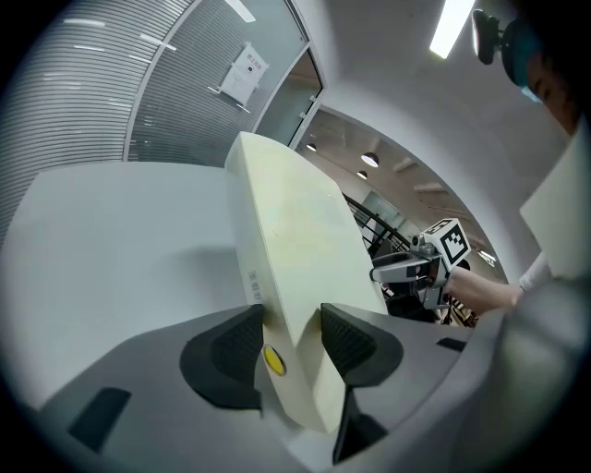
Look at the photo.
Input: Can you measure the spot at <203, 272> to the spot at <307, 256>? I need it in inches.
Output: ~7.2 inches.
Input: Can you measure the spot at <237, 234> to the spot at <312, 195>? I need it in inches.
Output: ~3.8 inches.
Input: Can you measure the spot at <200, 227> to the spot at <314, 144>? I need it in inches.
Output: ~210.6 inches.
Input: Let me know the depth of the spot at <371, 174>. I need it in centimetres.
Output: ~444.8 centimetres.
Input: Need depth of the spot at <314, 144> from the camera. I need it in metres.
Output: ~4.402 metres.
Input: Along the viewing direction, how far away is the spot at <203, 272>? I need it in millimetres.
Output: ~202 millimetres.
